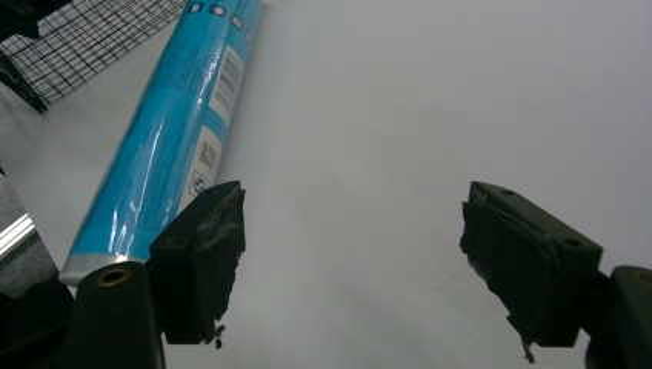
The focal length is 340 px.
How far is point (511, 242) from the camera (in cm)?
8.0
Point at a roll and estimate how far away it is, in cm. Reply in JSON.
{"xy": [165, 145], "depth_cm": 19.2}
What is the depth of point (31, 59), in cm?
36.0
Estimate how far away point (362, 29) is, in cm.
29.7
